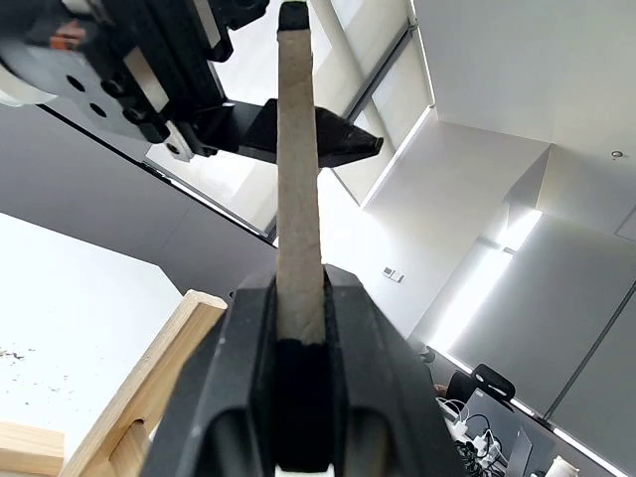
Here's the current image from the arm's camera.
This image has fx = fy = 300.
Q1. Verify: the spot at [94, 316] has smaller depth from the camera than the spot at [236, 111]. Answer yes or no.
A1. no

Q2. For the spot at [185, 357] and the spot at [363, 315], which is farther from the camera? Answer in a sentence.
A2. The spot at [185, 357] is the farther one.

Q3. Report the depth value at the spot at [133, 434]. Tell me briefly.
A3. Maybe 202 mm.

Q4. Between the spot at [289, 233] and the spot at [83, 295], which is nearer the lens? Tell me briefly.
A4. The spot at [289, 233], it seems.

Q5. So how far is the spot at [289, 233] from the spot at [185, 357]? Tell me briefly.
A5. Around 176 mm.

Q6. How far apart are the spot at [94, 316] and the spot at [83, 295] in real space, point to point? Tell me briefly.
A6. Roughly 67 mm.

